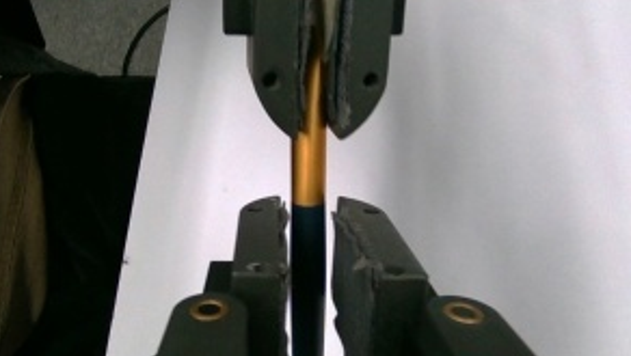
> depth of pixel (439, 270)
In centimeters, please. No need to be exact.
Its depth is about 21 centimeters.
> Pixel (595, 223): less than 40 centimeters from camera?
yes
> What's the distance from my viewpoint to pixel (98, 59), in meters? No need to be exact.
About 0.98 meters from the camera.
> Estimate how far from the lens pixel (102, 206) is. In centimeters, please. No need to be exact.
I'd say 33 centimeters.
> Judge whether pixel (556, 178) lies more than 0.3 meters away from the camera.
no
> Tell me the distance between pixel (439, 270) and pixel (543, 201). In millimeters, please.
Around 62 millimeters.
